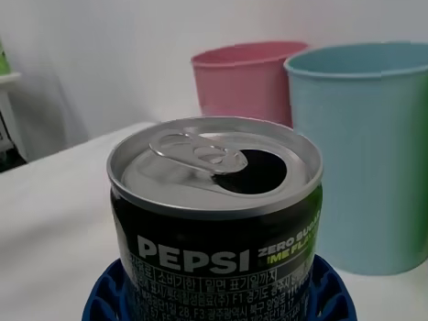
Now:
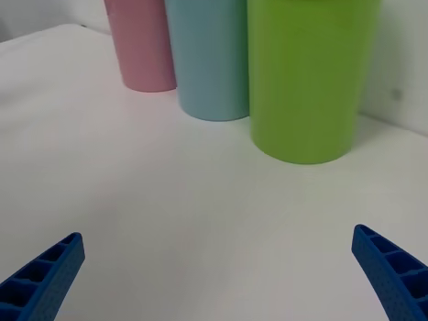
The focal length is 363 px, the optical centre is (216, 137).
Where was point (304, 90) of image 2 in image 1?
out of view
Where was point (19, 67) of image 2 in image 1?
[92, 180]
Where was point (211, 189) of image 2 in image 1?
out of view
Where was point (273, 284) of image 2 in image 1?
out of view
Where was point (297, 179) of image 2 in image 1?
out of view
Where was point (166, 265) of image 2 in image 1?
out of view
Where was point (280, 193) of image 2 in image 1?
out of view
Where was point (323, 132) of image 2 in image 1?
out of view
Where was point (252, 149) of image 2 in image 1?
out of view
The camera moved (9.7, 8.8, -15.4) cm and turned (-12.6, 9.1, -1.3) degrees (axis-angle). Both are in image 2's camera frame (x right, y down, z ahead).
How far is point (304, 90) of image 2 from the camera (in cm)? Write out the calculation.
Match in image 1: out of view, so can't triangulate
Estimated depth ≈ 42.7 cm
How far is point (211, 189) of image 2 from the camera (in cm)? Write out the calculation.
Match in image 1: out of view, so can't triangulate
Estimated depth ≈ 45.9 cm
